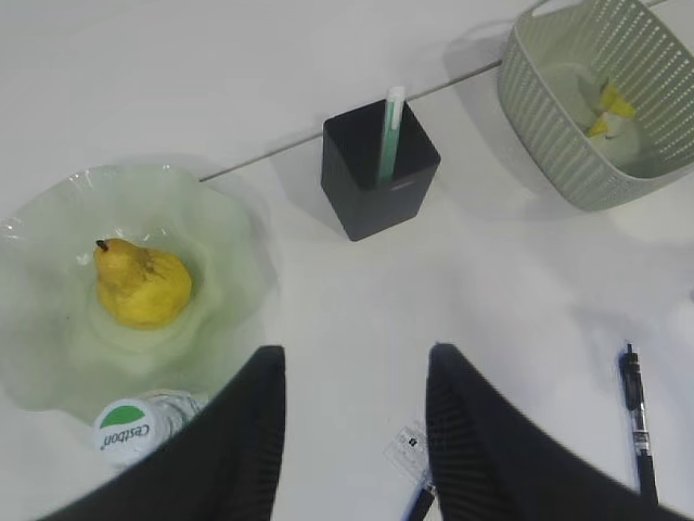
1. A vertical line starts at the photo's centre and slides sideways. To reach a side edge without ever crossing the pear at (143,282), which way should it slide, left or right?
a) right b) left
a
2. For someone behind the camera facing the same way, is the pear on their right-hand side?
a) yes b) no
b
